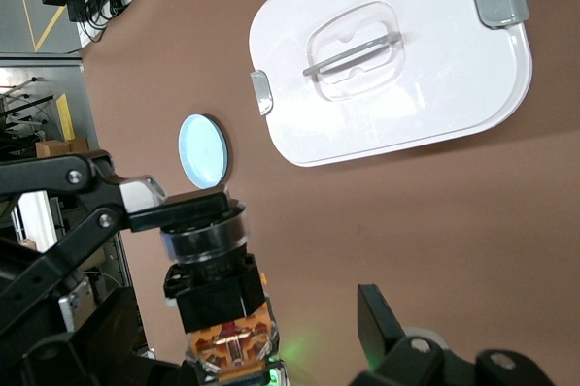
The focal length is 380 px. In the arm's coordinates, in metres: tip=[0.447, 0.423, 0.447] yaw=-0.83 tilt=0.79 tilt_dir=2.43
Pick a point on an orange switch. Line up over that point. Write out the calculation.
Orange switch: at (218, 295)
Spot straight below the gripper: (510, 149)
Error right in the picture ≈ 0.019 m (as if seen from straight overhead; perspective puts the point's pixel left of the landing spot)
Error up in the picture ≈ 0.021 m (as if seen from straight overhead; perspective puts the point's pixel below the landing spot)
Picture right, in the arm's axes = (cos(yaw), sin(yaw)) = (cos(-0.83), sin(-0.83)) = (0.675, -0.738)
Picture up, in the arm's axes = (-sin(yaw), cos(yaw)) = (0.738, 0.675)
Move = error right × picture right + error up × picture up = 0.019 × (0.675, -0.738) + 0.021 × (0.738, 0.675) = (0.028, 0.000) m
Target = tip + move = (0.447, 0.423) + (0.028, 0.000) = (0.475, 0.423) m
Distance to move = √(0.028² + 0.000²) = 0.028 m
Lined up already (within 0.02 m)? 0.028 ≥ 0.02, so no
